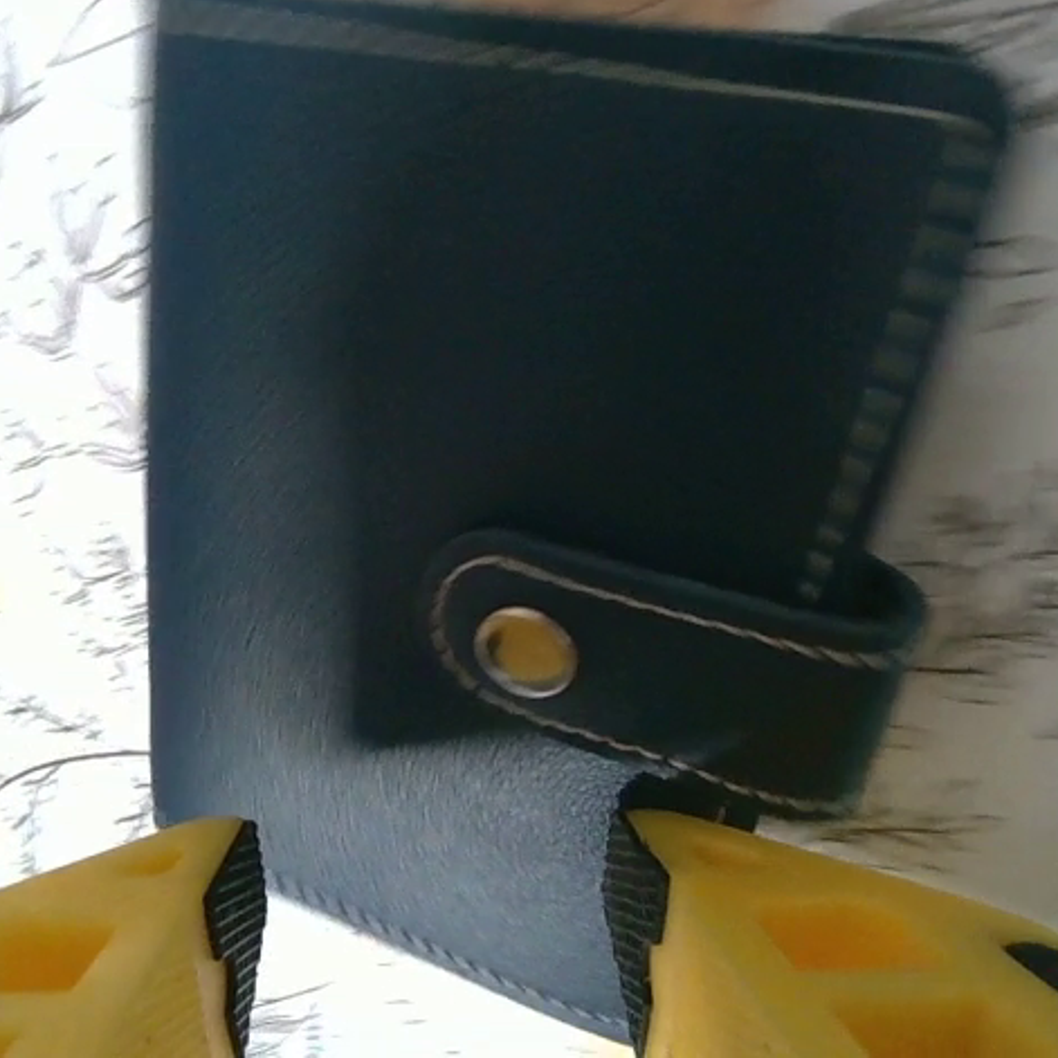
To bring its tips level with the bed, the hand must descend 0.8 inches.
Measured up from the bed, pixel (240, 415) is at 0.6 inches.
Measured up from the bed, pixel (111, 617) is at 0.0 inches.
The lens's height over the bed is 3.4 inches.
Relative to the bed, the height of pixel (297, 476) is 0.6 inches.
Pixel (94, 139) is 0.0 inches above the bed.
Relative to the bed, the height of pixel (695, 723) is 0.7 inches.
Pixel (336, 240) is 0.6 inches above the bed.
